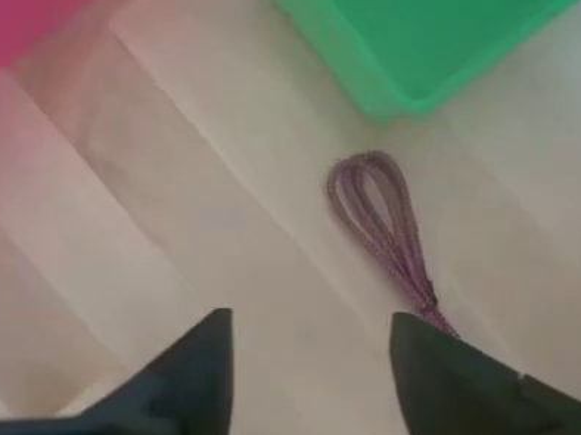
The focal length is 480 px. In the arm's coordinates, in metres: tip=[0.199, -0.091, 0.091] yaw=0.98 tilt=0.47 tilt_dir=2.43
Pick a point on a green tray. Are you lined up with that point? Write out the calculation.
Green tray: pixel (425, 42)
Where the gripper would land: (279, 325)
Offset right in the picture ≈ 0.066 m
Offset up in the picture ≈ 0.130 m
Picture right, in the arm's axes = (cos(yaw), sin(yaw)) = (cos(0.98), sin(0.98)) = (0.557, 0.830)
Picture up, in the arm's axes = (-sin(yaw), cos(yaw)) = (-0.830, 0.557)
Move = offset right × picture right + offset up × picture up = 0.066 × (0.557, 0.830) + 0.130 × (-0.830, 0.557) = (-0.071, 0.127) m
New position = tip + move = (0.199, -0.091) + (-0.071, 0.127) = (0.128, 0.036) m
Distance to move = √((-0.071)² + 0.127²) = 0.145 m
Lined up (within 0.02 m)? 0.145 ≥ 0.02, so no
